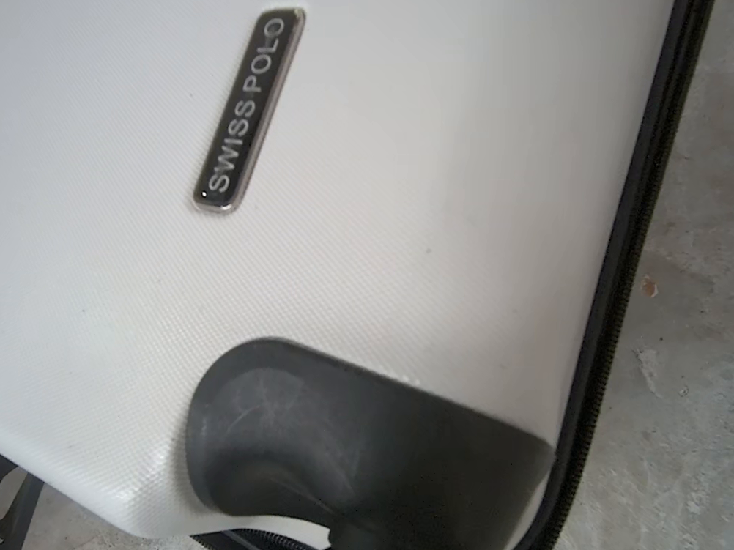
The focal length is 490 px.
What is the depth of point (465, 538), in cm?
9.3
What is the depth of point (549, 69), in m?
0.109
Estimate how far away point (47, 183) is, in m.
0.159
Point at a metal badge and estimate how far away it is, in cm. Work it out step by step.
Position in the image: (272, 44)
Edges: (212, 209), (284, 8)
Apparent size = √((284 − 212)² + (209 − 8)²) = 214 px
True size ≈ 5.7 cm
Depth = focal length × true size ÷ apparent size = 490 × 5.7 ÷ 214 = 13.1 cm
